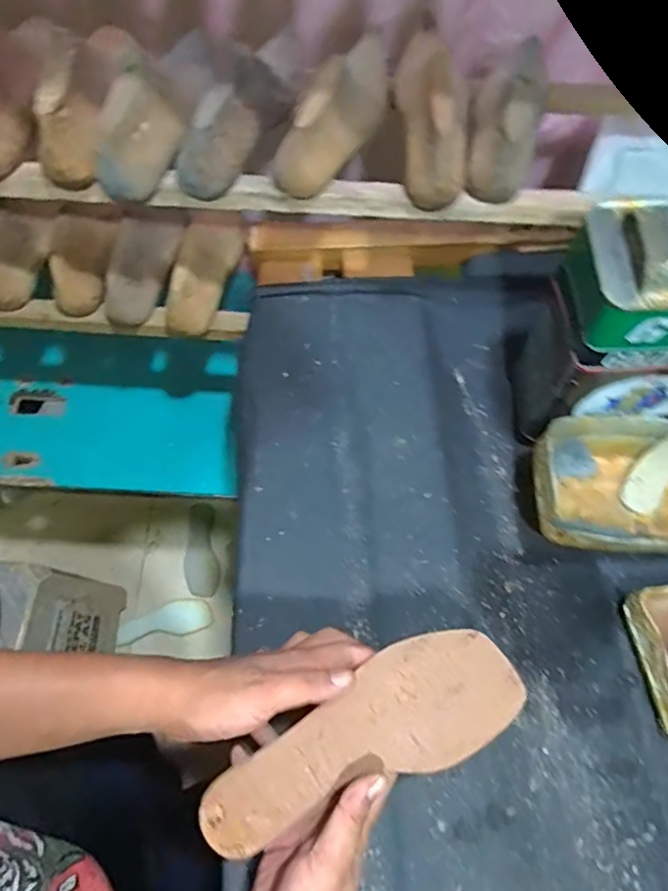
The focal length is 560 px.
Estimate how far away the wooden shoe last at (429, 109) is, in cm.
53.2
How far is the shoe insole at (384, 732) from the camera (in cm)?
39.9
